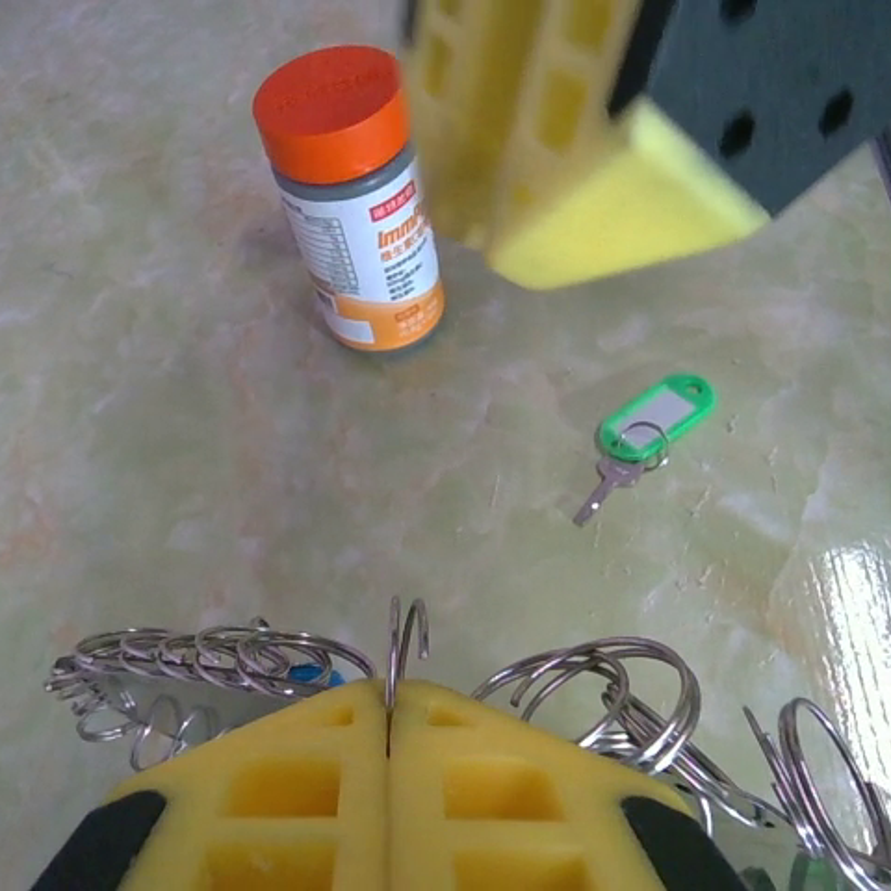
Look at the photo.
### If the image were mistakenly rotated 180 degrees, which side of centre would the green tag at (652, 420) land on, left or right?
Left

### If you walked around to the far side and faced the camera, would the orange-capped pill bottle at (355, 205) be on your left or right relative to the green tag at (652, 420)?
Right

